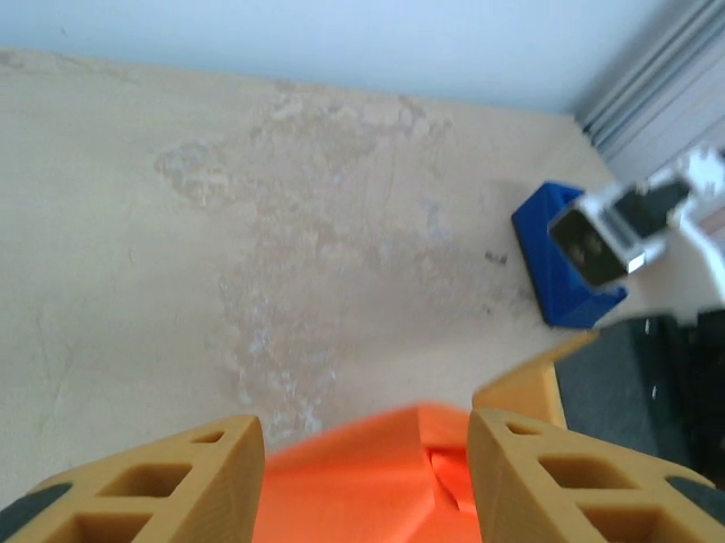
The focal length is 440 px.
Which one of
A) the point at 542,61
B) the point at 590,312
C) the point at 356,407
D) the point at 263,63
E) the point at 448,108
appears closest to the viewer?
the point at 356,407

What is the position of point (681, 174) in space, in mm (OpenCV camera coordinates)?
(140, -41, 189)

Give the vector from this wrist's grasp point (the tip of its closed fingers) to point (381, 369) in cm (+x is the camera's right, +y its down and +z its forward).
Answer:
(1.9, 5.0, 27.5)

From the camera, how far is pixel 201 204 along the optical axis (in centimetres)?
39.4

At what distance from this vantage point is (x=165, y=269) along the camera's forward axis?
0.349m

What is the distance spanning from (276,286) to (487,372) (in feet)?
0.679

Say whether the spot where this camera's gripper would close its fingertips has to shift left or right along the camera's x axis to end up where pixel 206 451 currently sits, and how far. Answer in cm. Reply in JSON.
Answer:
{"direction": "left", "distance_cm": 2.6}

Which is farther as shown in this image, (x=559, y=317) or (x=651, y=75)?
(x=651, y=75)

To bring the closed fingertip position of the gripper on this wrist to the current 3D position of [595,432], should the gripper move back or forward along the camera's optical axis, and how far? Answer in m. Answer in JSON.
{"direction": "forward", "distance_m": 0.070}

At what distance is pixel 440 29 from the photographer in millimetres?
594

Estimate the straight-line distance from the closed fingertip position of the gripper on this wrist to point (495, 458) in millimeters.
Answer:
29

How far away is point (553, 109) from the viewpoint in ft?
2.689

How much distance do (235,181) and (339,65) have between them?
27.1 centimetres

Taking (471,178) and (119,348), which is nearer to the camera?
(119,348)

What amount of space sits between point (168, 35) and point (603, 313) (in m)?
0.559

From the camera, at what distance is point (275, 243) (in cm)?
39.9

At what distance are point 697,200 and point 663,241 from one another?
22mm

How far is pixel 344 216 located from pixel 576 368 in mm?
308

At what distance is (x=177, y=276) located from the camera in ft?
1.146

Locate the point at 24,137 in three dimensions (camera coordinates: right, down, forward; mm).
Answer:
(-281, -111, 368)

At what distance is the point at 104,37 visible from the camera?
47.1cm

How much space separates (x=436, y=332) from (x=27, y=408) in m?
0.312

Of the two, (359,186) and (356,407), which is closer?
(356,407)

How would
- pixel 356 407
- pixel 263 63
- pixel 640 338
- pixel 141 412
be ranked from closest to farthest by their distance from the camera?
pixel 640 338
pixel 141 412
pixel 356 407
pixel 263 63

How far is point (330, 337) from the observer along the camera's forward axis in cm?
36.8

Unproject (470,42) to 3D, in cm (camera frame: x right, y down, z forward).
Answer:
(16.1, -32.4, 62.7)

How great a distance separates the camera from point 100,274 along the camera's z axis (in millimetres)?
329
